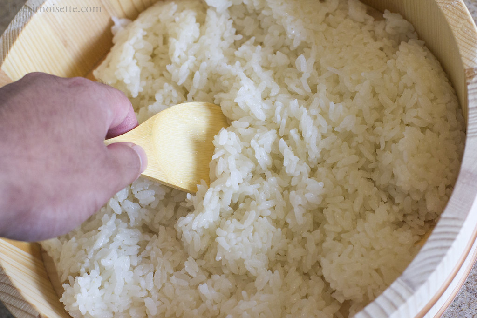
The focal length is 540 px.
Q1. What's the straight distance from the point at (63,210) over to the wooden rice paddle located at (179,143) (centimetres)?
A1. ~10.2 cm

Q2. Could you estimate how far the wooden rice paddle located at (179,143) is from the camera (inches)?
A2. ~14.0 in

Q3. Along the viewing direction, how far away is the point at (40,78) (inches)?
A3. ~11.7 in

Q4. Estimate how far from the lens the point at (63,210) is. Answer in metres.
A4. ~0.274 m

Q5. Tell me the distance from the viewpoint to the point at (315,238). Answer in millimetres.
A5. ~333 mm

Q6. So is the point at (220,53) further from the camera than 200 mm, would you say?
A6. yes

